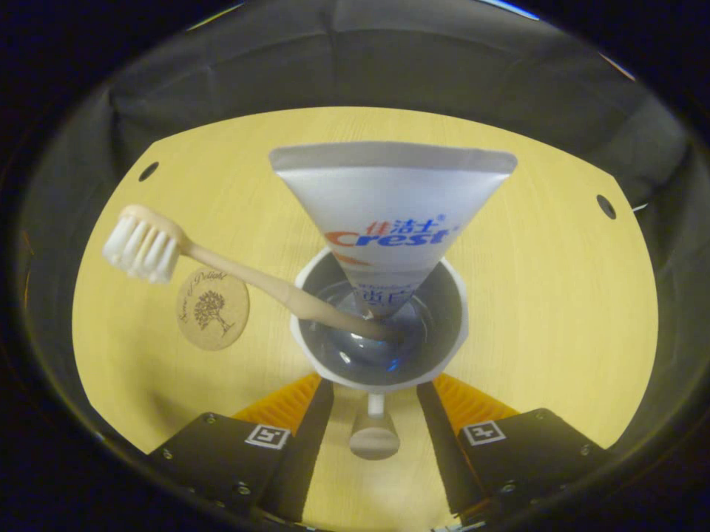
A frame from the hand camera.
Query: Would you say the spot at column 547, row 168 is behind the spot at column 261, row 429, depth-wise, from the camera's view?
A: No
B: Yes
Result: B: Yes
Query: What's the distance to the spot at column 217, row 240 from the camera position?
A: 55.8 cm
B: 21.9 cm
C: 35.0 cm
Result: B: 21.9 cm
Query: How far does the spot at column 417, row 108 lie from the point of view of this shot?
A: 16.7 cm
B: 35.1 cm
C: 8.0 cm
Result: B: 35.1 cm
